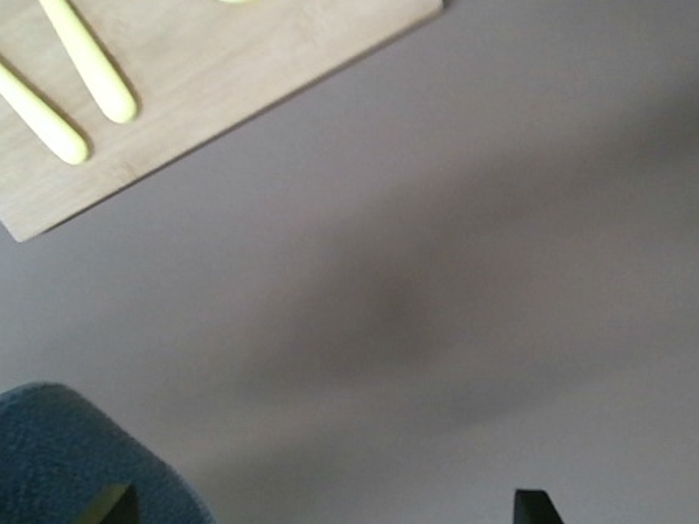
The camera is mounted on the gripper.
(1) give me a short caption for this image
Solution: Wrist view of a mostly empty grey surface
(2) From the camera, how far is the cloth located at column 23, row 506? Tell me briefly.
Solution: Close to 17.0 centimetres.
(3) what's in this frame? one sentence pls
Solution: A plain grey surface with part of a wooden board holding pale yellow handles at the top left, a blue fabric-like item at the bottom left, and dark gripper tips at the bottom edge.
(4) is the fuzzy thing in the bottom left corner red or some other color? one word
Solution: Blue
